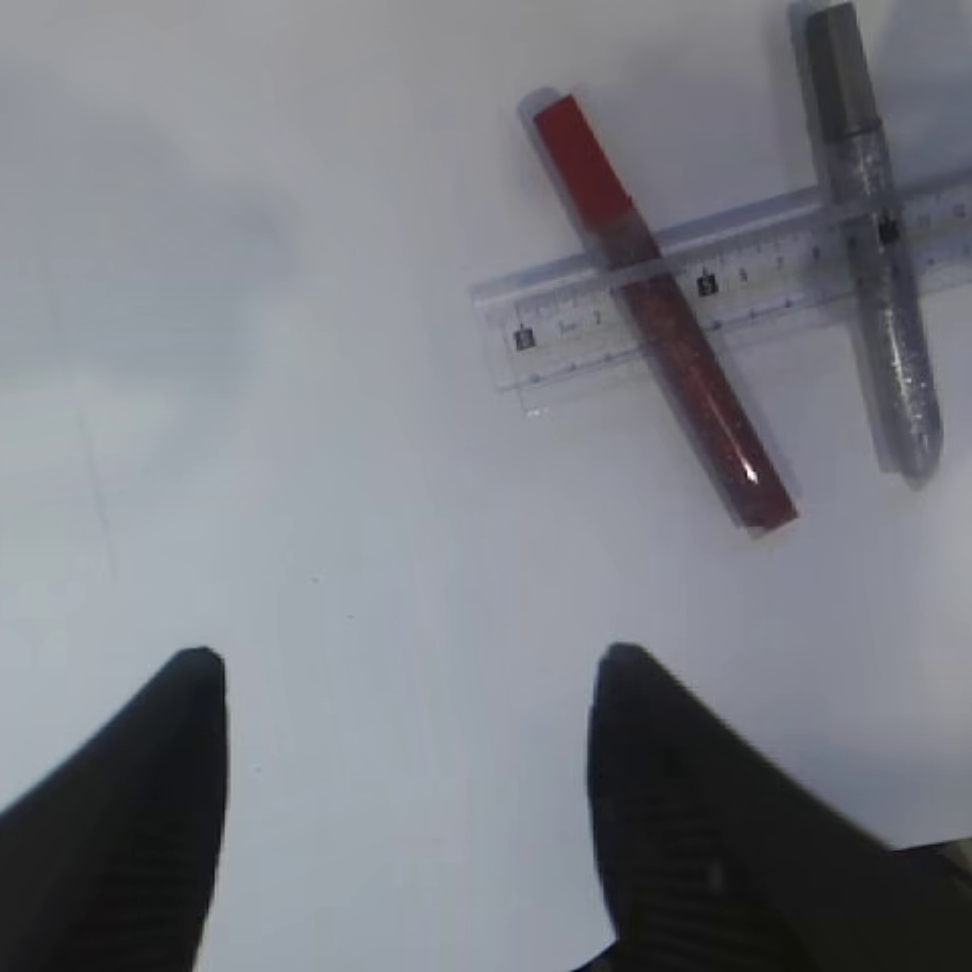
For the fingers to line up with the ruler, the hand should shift 3.8 inches right.
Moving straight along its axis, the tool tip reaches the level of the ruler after 6.6 inches.
